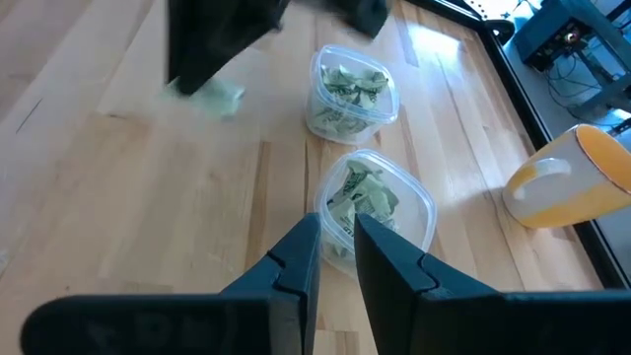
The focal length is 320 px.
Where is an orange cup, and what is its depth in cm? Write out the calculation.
Position in the image: (579, 182)
Edges: (553, 140), (583, 221)
Size in the image = √((583 - 553)² + (221 - 140)²) = 86 px
True size ≈ 8.7 cm
Distance = focal length · true size / size in the image = 320 · 8.7 / 86 = 32.4 cm
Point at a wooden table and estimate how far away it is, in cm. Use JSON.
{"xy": [119, 217], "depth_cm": 21.5}
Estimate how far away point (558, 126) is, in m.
2.54
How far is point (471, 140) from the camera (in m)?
0.42
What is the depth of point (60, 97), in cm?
24.4
